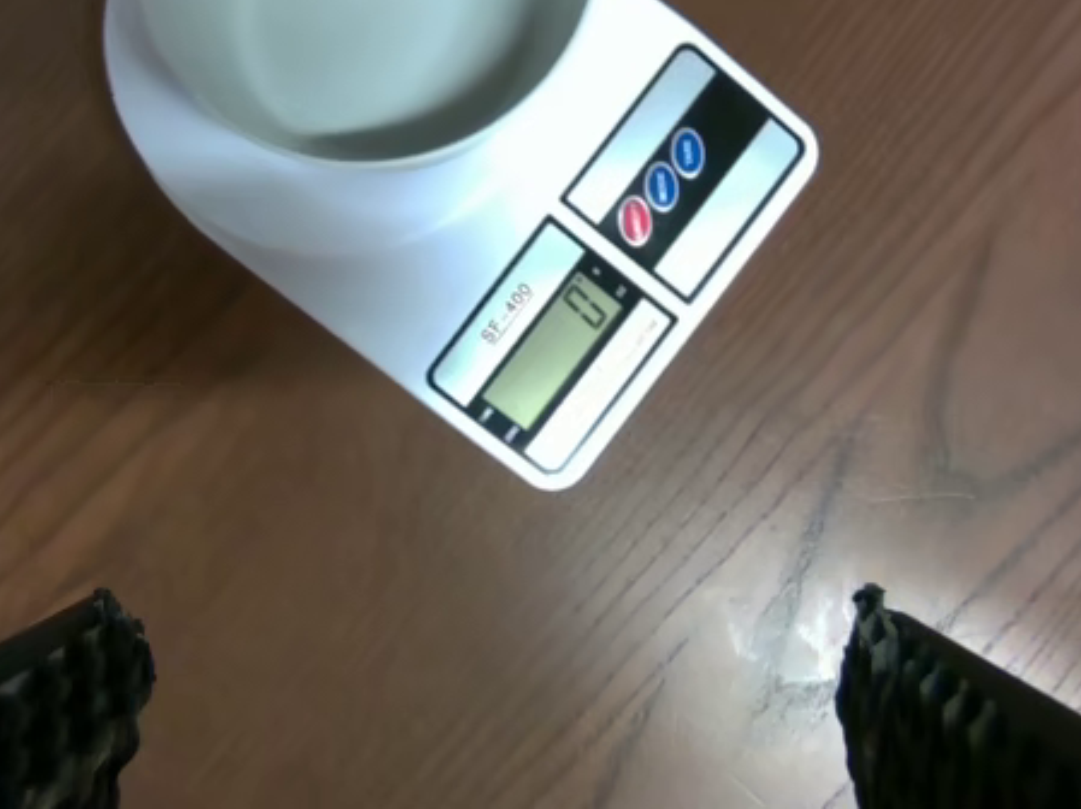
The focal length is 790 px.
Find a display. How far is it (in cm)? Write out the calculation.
Location: (569, 331)
Edges: (504, 415), (600, 289)
Size in pixels = sqrt((600 - 504)**2 + (415 - 289)**2) = 158 px
Actual size ~ 5.2 cm
Distance = focal length * actual size / size in pixels = 790 * 5.2 / 158 = 26.0 cm
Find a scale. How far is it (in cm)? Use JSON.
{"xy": [514, 268], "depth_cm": 25.5}
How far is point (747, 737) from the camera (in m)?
0.270
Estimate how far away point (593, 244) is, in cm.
25.7
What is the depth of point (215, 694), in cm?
27.0
